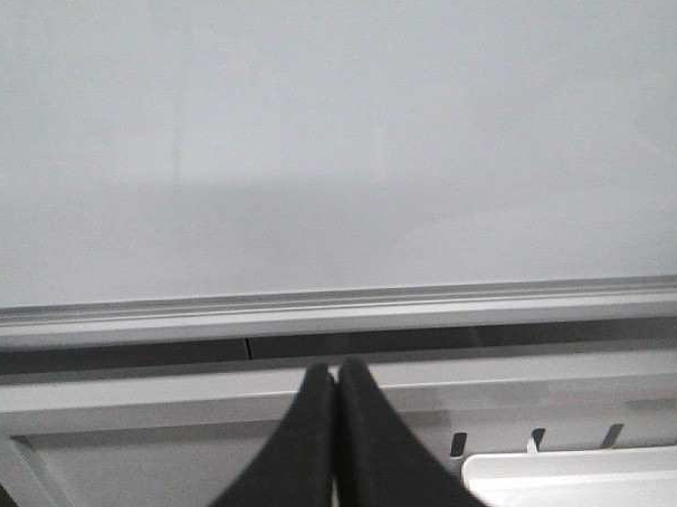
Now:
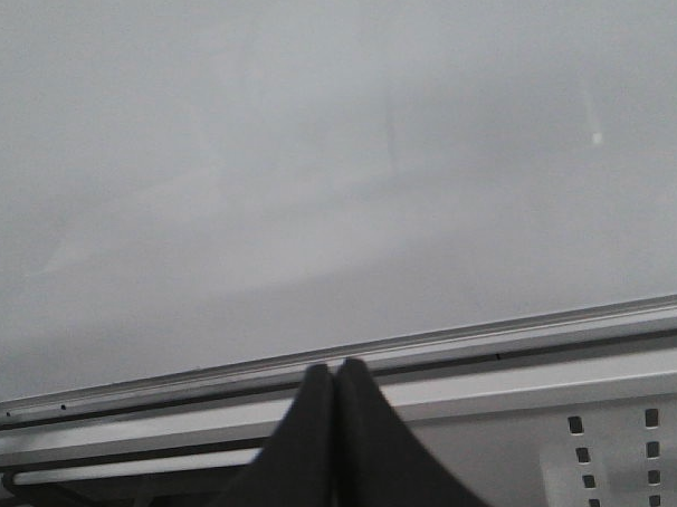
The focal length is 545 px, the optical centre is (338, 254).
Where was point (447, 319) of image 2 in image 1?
[177, 276]
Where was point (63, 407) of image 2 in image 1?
out of view
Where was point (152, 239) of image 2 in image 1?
out of view
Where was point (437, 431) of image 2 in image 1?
[151, 439]
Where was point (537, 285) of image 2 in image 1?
[285, 245]
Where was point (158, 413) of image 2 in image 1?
out of view
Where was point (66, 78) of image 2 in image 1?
out of view
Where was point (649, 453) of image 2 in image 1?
hidden
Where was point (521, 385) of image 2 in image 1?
[255, 381]
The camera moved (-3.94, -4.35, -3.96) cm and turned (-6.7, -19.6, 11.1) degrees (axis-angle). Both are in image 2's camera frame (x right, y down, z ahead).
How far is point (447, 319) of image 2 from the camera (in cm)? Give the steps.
Match in image 1: (177, 276)
Lens distortion: small
Corrected for the turn = (177, 276) rotated by (6.7, 19.6, -11.1) degrees = (368, 224)
Parallax in y = 224 - 319 = -95 px
Pixels from centre = 224 - 254 = -30 px
Depth = (focal length · move down - pixels from centre · move ahead) / parallax = (545 · (-4.35) - (-30) · (-3.96)) / (-95) = (-2370.75 - 118.8) / (-95) = -2489.55 / (-95) = 26.2 cm
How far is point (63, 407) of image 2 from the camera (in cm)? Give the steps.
Match in image 1: out of view, so can't triangulate
Depth ≈ 34.9 cm
